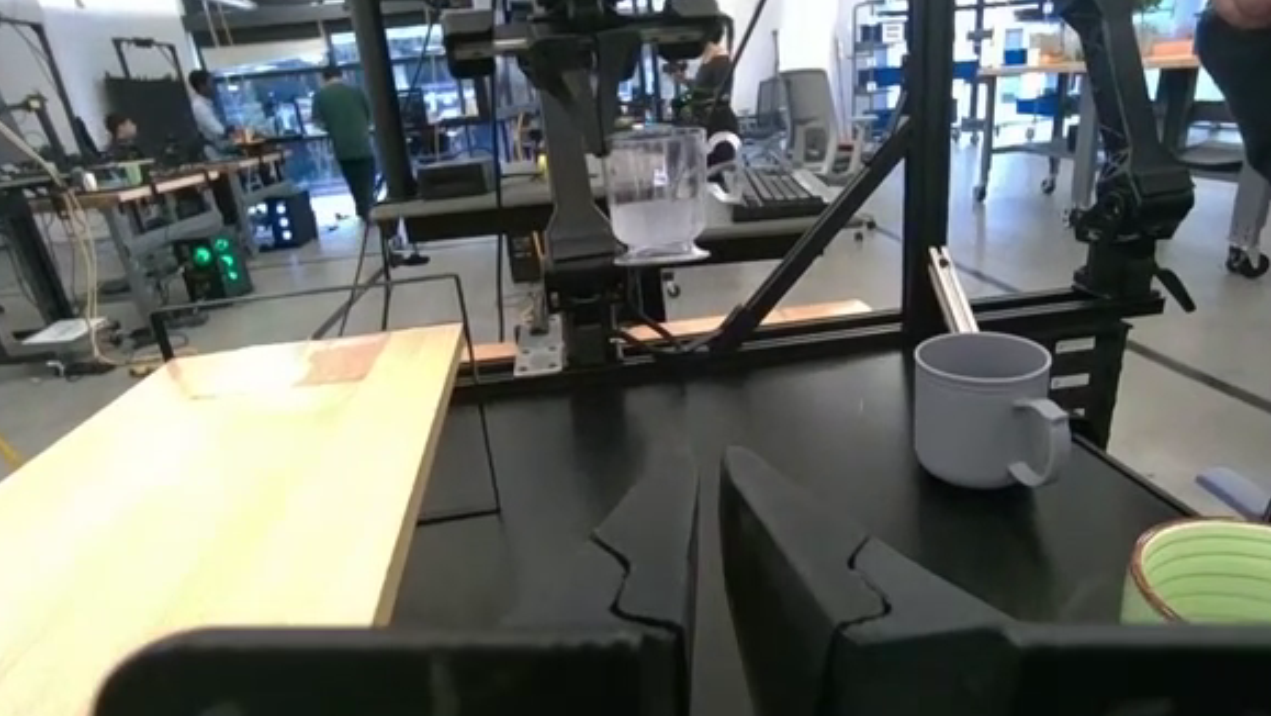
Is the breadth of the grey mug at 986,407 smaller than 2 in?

no

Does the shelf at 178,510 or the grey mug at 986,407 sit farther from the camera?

the grey mug

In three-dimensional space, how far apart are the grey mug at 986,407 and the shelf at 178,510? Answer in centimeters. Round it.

45 cm

